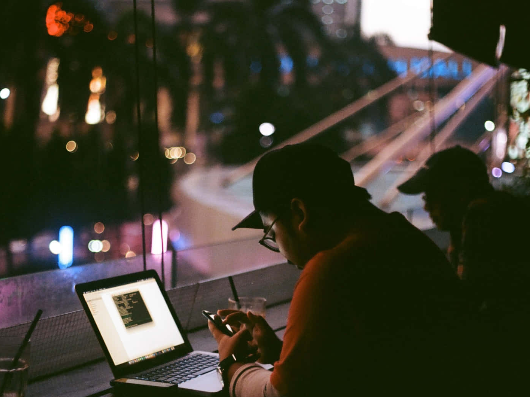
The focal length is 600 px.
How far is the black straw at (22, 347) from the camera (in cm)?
140.6
